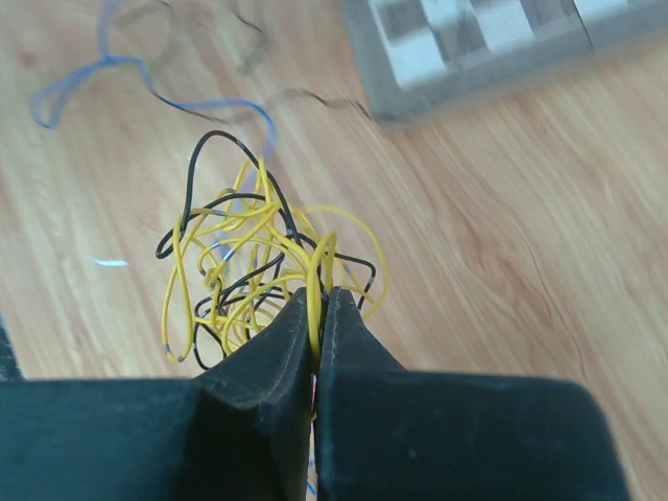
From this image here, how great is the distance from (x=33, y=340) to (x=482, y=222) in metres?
0.37

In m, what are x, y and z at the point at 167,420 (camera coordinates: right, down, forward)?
(-0.013, 0.013, 0.034)

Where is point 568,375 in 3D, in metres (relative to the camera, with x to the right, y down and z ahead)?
(0.150, 0.080, 0.285)

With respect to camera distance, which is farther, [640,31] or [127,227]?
[127,227]

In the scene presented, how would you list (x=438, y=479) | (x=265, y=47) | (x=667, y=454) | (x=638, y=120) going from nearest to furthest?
(x=438, y=479) < (x=667, y=454) < (x=638, y=120) < (x=265, y=47)

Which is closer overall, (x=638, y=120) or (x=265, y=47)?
(x=638, y=120)

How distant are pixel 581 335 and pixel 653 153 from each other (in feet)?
0.42

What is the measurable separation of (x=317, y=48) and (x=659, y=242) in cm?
27.4

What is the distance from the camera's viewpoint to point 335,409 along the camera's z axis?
3.3 centimetres

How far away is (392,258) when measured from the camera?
0.32m

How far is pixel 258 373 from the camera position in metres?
0.08

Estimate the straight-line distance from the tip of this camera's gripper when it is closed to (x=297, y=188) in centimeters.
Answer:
19.7

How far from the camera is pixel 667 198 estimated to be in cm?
28.4

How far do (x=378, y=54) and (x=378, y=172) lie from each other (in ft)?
0.27

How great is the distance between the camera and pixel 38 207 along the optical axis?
14.98 inches

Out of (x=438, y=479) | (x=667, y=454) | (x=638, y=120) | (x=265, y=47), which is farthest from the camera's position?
(x=265, y=47)

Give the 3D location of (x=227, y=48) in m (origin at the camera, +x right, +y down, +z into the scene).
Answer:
(-0.087, -0.164, 0.361)

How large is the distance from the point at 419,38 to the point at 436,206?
11.5 cm

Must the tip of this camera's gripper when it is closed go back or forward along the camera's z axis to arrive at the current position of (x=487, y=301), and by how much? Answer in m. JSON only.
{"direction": "forward", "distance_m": 0.150}

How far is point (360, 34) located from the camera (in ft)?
1.03

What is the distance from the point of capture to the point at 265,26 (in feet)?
1.17

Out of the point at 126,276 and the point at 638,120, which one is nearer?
the point at 638,120

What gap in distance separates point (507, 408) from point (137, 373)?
1.190 ft

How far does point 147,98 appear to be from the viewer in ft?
1.22

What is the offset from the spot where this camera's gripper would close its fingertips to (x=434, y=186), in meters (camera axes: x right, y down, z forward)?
(0.077, -0.062, 0.166)

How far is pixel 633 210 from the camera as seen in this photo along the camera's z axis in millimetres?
288

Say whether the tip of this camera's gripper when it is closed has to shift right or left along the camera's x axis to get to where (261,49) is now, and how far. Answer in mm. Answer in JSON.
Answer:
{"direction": "left", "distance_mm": 52}
